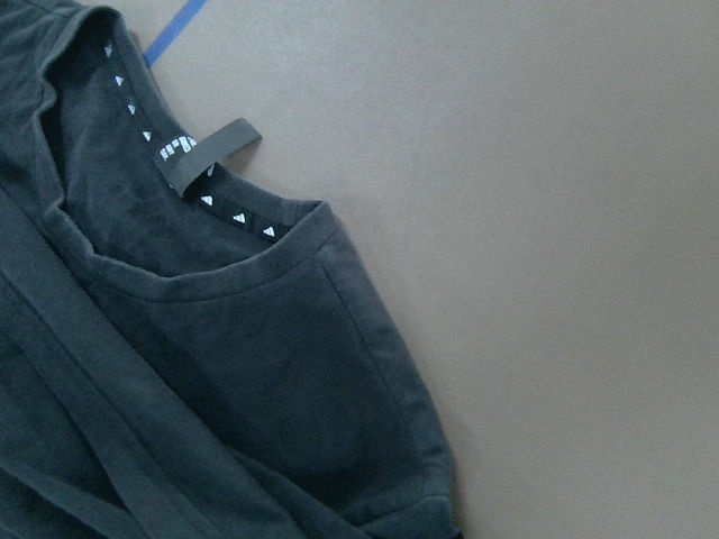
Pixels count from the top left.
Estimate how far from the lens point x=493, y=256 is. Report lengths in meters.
0.241m
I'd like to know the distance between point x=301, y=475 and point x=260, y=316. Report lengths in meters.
0.078m
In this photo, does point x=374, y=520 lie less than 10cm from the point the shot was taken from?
nope
